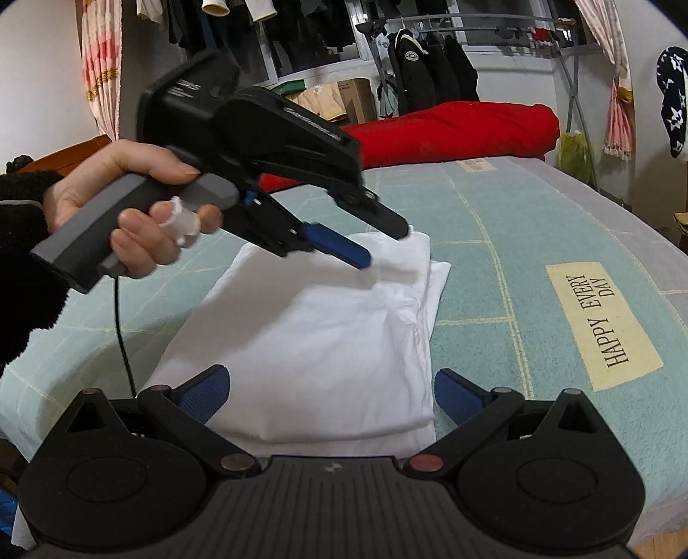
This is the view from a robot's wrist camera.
Q1. Find the depth of point (93, 105). I need it in cm.
A1. 125

Q2. Find the depth of point (584, 250). I need it in cm.
A2. 30

Q3. Find the depth of point (407, 427). I need it in cm.
A3. 17

